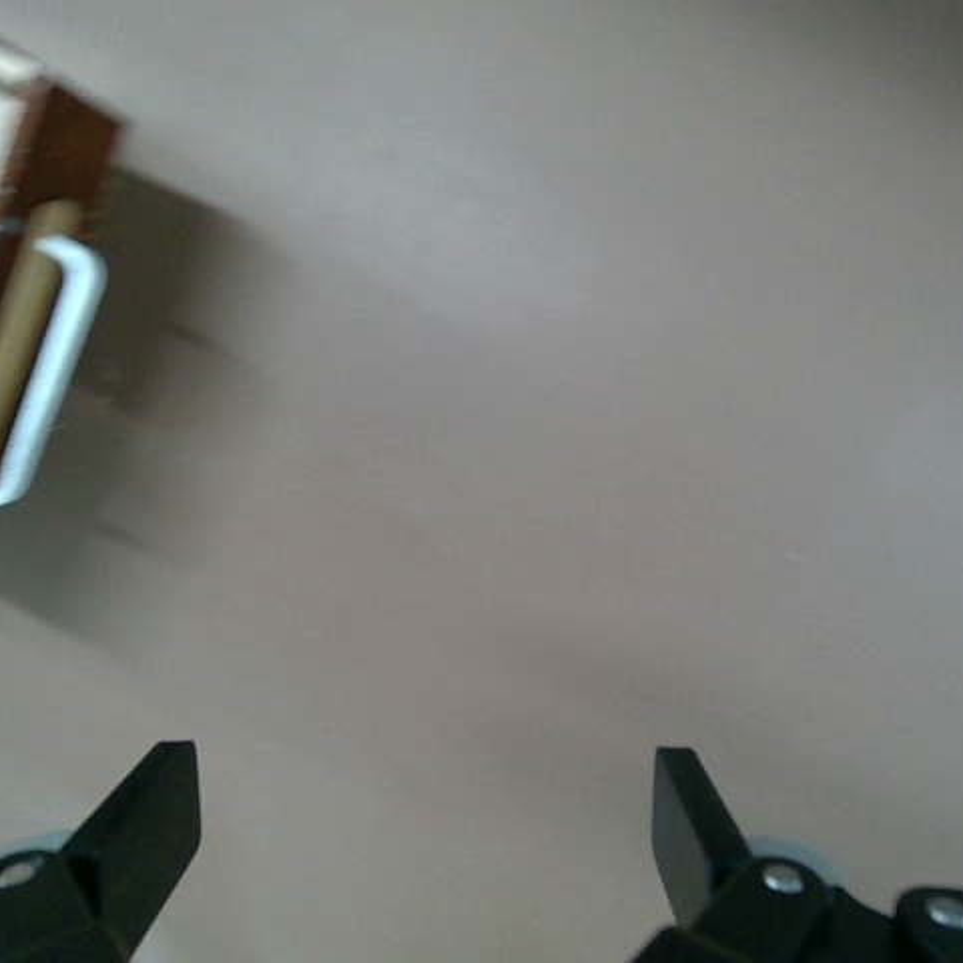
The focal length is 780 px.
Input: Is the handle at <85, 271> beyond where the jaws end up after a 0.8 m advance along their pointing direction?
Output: No
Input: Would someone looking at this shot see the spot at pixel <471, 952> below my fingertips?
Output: Yes.
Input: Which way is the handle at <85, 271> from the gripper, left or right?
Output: Easy: left.
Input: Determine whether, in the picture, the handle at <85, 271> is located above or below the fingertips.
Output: The handle at <85, 271> appears above the fingertips in the picture.
